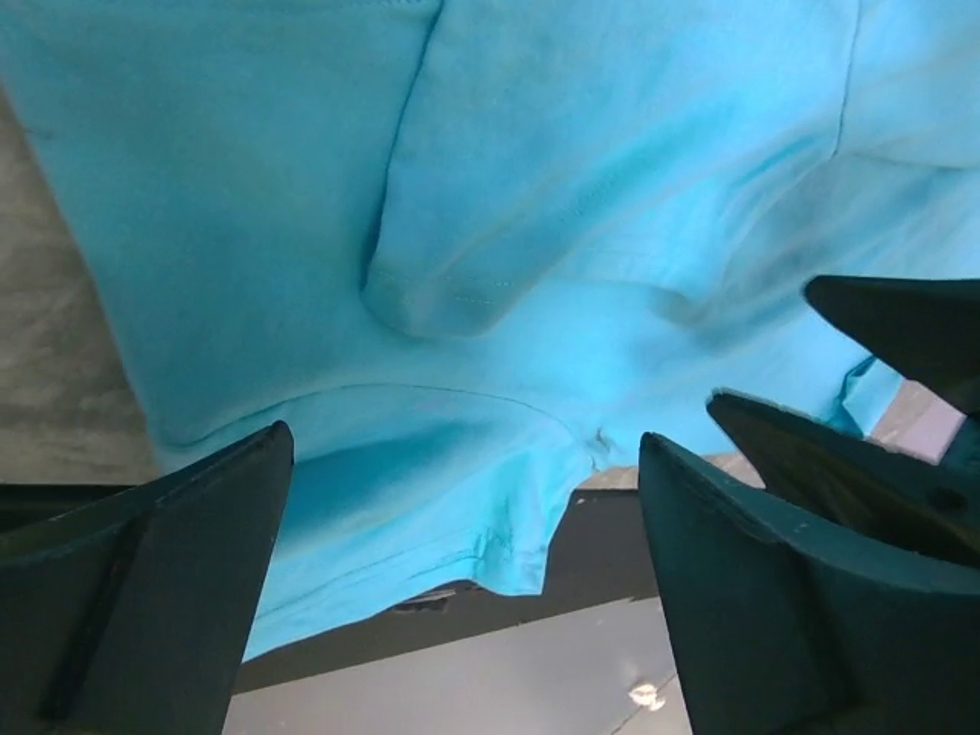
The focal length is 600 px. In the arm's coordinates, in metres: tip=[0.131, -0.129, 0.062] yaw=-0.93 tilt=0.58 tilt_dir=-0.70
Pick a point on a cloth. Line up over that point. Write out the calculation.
Cloth: pixel (475, 241)
Where the gripper would land: (374, 326)
Gap right in the image ≈ 0.032 m
Gap up in the image ≈ 0.022 m
Image right, in the arm's axes = (cos(yaw), sin(yaw)) = (cos(-0.93), sin(-0.93)) = (0.598, -0.802)
Image up, in the arm's axes = (-sin(yaw), cos(yaw)) = (0.802, 0.598)
Move = gap right * image right + gap up * image up = 0.032 * (0.598, -0.802) + 0.022 * (0.802, 0.598) = (0.037, -0.013) m
Goal = tip + move = (0.131, -0.129) + (0.037, -0.013) = (0.168, -0.142) m
Distance to move = sqrt(0.037^2 + (-0.013)^2) = 0.039 m
Already lined up (within 0.02 m)? 0.039 >= 0.02, so no
